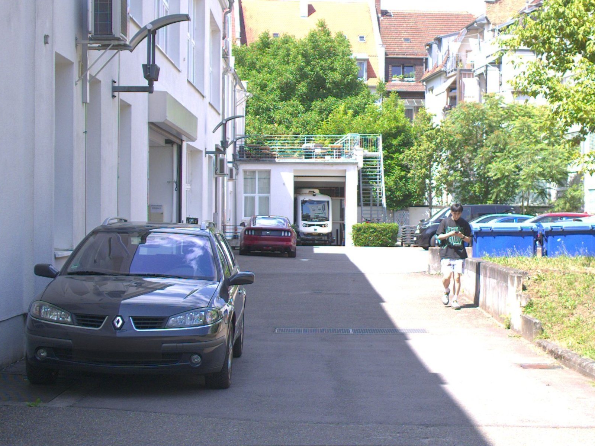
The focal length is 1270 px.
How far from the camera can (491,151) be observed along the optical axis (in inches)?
2563

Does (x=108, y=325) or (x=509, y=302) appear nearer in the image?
(x=108, y=325)

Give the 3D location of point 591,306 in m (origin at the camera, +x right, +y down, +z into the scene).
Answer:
(3.79, 1.07, 16.42)

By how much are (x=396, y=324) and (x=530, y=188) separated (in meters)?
45.3

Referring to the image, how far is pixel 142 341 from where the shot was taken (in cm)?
1027

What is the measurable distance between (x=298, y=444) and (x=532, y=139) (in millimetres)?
57191

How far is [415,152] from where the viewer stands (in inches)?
2768

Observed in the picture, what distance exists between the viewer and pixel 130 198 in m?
21.2

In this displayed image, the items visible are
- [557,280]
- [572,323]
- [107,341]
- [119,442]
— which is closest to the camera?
[119,442]

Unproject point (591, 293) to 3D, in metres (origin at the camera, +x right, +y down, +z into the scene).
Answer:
(3.87, 0.93, 16.75)

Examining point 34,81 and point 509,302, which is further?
point 509,302

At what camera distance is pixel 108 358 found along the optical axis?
10357 millimetres

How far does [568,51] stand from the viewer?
19.3 m

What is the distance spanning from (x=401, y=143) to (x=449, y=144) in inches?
204

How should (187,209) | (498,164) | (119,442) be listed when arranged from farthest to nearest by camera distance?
(498,164)
(187,209)
(119,442)

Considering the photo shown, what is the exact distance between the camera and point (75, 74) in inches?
606

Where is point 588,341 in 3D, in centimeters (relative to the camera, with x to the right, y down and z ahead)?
(346, 140, 1512)

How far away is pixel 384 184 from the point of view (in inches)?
2573

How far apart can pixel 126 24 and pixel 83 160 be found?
1.71 metres

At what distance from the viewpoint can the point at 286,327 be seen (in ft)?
59.8

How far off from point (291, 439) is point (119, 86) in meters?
10.1

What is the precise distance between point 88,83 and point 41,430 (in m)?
7.32

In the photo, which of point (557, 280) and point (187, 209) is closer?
point (557, 280)
